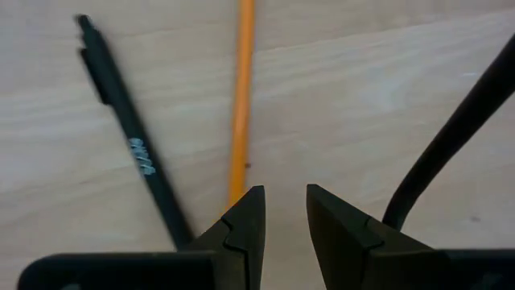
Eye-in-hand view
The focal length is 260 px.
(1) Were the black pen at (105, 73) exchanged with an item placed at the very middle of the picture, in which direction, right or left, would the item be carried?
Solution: left
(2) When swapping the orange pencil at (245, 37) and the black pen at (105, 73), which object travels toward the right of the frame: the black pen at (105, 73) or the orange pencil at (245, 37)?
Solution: the black pen
